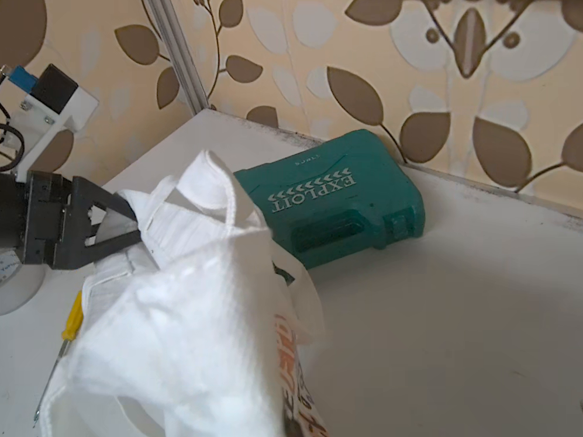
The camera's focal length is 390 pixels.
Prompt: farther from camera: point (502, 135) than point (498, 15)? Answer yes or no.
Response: yes

